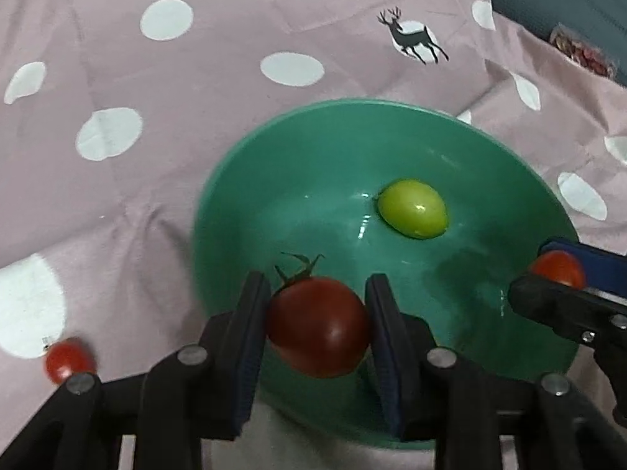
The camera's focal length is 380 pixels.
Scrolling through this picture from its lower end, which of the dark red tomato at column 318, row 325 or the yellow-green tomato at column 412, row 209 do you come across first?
the dark red tomato

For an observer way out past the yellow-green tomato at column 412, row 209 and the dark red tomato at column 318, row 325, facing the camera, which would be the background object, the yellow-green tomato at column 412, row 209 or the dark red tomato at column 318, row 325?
the dark red tomato

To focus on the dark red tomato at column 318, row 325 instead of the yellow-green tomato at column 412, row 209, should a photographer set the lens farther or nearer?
nearer

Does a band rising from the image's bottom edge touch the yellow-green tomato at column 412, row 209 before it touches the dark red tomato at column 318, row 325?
no

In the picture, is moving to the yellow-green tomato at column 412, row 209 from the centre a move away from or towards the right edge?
towards

